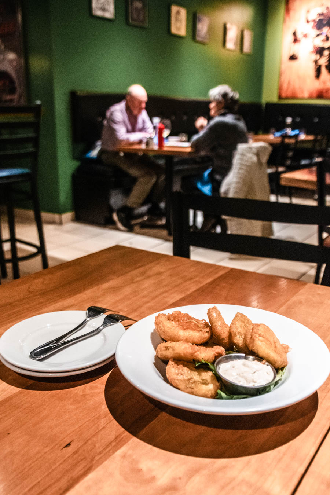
depth to the fried appetizer at column 188, row 352 = 88 cm
sensor-to-silver fork at column 62, row 345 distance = 98 cm
measured depth of the spot at column 218, row 330 = 93 cm
the spot at column 190, row 385 depth estimate = 84 cm
the spot at column 205, row 370 camera distance = 87 cm
measured distance the spot at column 53, row 384 to the fried appetizer at column 188, row 352 = 19 cm
